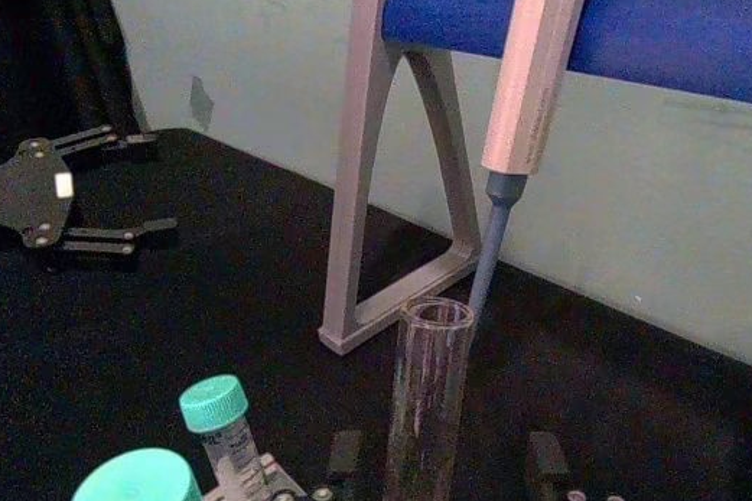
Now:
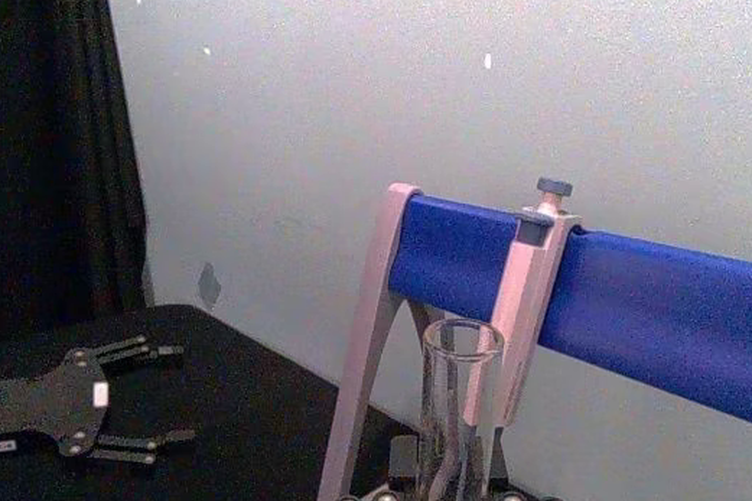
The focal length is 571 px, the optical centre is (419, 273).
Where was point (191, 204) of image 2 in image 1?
[163, 4]
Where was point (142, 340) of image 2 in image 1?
[107, 128]
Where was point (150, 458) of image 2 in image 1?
[128, 248]
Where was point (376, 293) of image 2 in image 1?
[367, 43]
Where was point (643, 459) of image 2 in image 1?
[682, 234]
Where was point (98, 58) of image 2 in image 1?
out of view
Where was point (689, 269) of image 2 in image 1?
out of view
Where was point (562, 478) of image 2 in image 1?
[589, 265]
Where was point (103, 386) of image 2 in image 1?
[66, 177]
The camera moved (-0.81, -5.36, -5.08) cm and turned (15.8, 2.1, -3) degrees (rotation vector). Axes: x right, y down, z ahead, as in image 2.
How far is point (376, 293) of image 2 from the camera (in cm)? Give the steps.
Match in image 1: (367, 43)
Lens distortion: small
Without the rotation = (367, 43) rotated by (-15.8, -2.1, 3) degrees = (357, 208)
Parallax in y = 208 - 293 = -85 px
Pixels from centre = 208 - 273 = -65 px
Depth = (focal length * move down - pixels from centre * move ahead) / parallax = (571 * (-5.36) - (-65) * (-5.08)) / (-85) = (-3060.56 - 330.2) / (-85) = -3390.76 / (-85) = 39.9 cm
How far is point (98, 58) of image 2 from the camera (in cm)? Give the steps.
Match in image 1: out of view, so can't triangulate
Depth by eye ≈ 86.4 cm
